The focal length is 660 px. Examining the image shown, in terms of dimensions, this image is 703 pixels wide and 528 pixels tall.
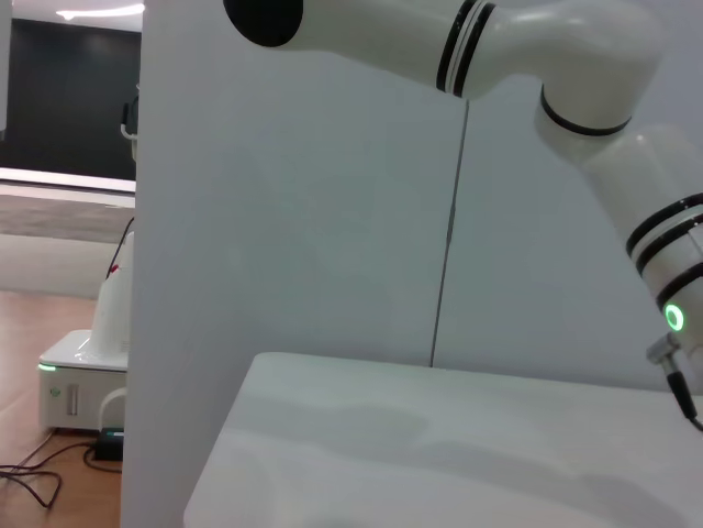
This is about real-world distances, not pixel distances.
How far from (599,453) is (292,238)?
1.381 ft

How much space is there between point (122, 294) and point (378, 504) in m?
1.766

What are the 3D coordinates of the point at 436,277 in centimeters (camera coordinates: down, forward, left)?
(1.5, 83.5, -9.7)

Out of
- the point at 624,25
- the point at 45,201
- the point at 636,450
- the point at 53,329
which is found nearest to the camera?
the point at 624,25

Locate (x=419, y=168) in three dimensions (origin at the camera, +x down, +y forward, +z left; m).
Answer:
(-0.118, 0.809, -0.073)

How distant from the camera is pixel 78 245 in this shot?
4.847m

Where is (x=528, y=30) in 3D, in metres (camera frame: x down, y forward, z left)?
(-0.137, 0.391, -0.099)

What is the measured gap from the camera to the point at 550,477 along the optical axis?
0.578m

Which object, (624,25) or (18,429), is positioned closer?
(624,25)

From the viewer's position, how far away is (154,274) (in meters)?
0.838

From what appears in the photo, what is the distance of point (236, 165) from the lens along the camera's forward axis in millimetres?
808

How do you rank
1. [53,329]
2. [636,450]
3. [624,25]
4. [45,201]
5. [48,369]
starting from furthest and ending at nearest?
1. [45,201]
2. [53,329]
3. [48,369]
4. [636,450]
5. [624,25]

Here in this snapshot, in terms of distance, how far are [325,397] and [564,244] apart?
360mm

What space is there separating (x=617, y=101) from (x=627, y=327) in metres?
0.518

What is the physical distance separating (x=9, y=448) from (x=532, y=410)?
73.82 inches

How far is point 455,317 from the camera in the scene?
84.6 cm

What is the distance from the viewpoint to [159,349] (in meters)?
0.859

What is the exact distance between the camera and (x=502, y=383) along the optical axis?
31.85 inches

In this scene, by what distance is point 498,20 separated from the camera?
39.2cm

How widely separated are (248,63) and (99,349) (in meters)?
1.642

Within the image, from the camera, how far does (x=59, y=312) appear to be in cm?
344.3

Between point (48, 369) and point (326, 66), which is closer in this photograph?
point (326, 66)

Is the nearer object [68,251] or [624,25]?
[624,25]
